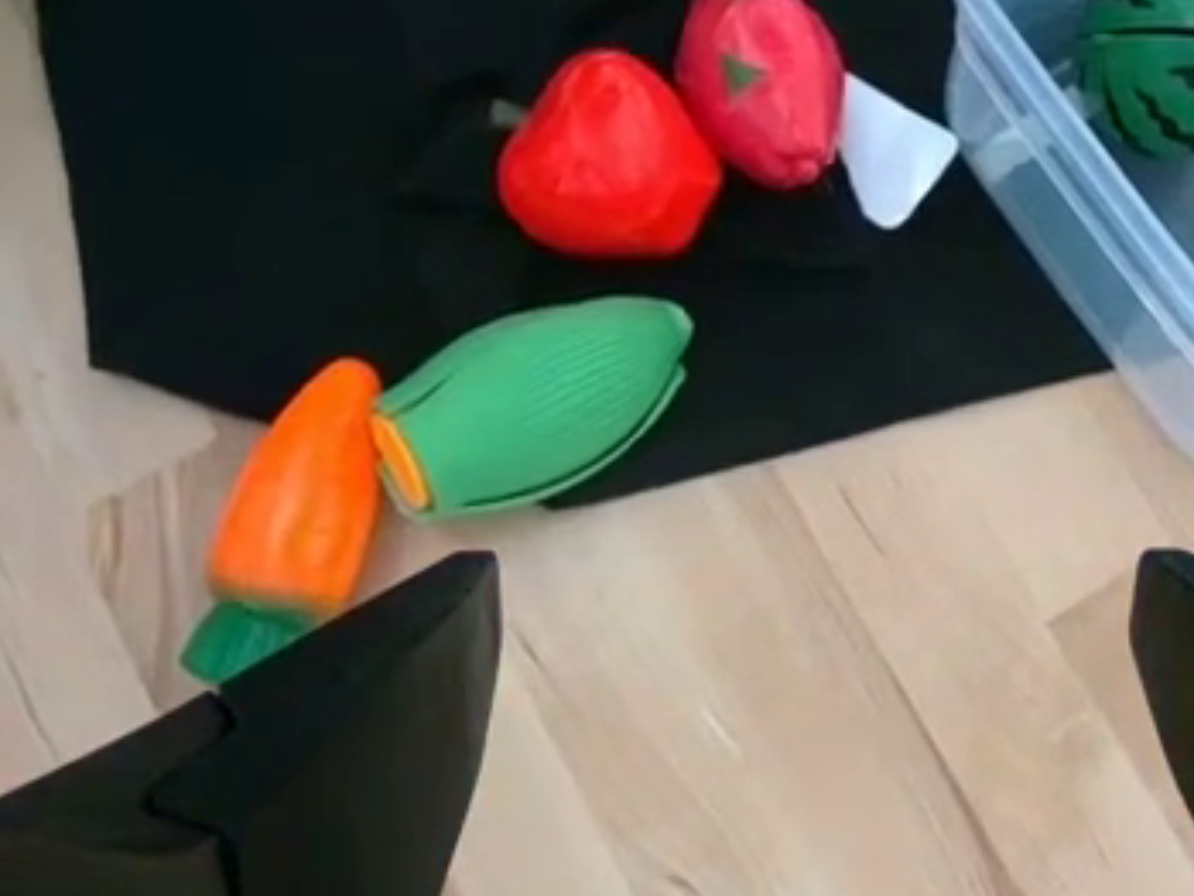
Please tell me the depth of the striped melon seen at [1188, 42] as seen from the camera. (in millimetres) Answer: 295 millimetres
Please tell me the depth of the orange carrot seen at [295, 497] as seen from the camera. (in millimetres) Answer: 285 millimetres
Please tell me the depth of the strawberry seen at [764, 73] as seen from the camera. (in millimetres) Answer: 304 millimetres
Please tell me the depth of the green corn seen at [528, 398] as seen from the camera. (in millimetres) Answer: 281 millimetres
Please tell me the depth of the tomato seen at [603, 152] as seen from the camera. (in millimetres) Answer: 292 millimetres
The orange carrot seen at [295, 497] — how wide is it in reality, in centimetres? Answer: 3.7 centimetres
